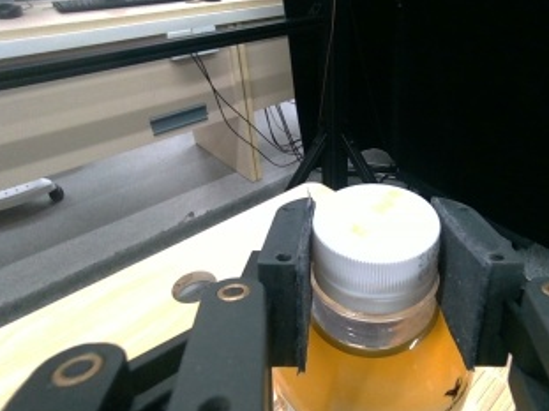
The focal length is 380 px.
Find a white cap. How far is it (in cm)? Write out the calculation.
Location: (376, 226)
Edge pixels: (313, 248), (436, 248)
Size in pixels = 436 − 313 = 123 px
Actual size ≈ 2.5 cm
Depth = focal length × actual size ÷ size in pixels = 380 × 2.5 ÷ 123 = 7.7 cm
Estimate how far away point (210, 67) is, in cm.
138.7
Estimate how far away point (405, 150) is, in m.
1.555
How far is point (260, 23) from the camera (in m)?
1.217
